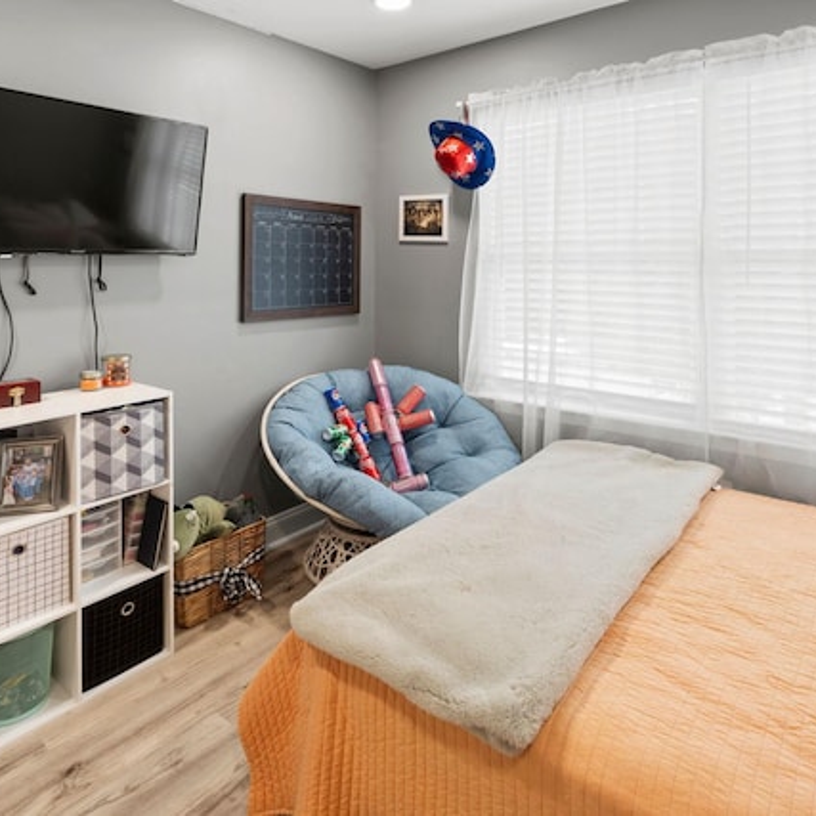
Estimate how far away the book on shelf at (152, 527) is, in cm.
244.7
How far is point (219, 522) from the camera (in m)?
2.824
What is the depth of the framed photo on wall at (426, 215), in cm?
355.3
